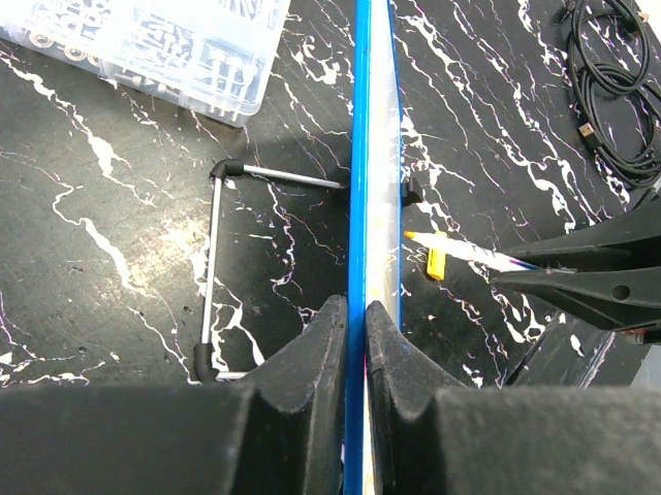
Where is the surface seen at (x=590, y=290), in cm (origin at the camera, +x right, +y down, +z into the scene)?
(13.9, 2.3, 22.9)

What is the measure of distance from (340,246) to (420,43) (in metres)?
0.23

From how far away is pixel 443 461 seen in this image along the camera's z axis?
0.03 m

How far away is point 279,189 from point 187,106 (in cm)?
8.8

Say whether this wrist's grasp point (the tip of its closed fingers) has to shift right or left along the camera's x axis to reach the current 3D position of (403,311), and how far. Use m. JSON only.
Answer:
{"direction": "right", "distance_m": 0.053}

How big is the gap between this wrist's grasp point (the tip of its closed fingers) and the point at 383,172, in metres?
0.08

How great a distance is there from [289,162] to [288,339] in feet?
0.45

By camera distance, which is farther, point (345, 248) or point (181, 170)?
point (345, 248)

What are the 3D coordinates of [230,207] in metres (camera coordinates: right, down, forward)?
(-0.072, -0.029, 0.332)

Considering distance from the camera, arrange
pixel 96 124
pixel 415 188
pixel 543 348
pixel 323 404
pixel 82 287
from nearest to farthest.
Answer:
pixel 323 404 < pixel 82 287 < pixel 96 124 < pixel 415 188 < pixel 543 348

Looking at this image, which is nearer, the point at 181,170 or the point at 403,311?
the point at 181,170

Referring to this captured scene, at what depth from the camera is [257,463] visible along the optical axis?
37 mm

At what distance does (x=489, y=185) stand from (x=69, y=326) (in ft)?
1.21

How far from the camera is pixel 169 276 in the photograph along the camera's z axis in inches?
12.10

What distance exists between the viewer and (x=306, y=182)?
35.7 centimetres

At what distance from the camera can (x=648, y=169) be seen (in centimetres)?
52.8

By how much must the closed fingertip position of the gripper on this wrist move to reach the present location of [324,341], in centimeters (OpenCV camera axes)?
(-0.9, 0.2, -4.9)

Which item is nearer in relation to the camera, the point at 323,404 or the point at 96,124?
the point at 323,404

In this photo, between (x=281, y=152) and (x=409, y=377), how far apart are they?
30.0cm

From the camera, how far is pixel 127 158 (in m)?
0.31

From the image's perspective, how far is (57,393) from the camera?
0.112 ft

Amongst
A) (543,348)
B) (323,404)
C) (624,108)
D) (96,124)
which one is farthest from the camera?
(624,108)

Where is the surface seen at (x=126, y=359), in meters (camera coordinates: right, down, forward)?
(-0.128, 0.070, 0.288)

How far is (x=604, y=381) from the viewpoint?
0.45 m

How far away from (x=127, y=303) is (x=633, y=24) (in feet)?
2.31

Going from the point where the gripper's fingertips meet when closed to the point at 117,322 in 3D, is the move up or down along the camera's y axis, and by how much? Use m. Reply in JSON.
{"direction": "down", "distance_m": 0.028}

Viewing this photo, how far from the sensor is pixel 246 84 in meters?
0.34
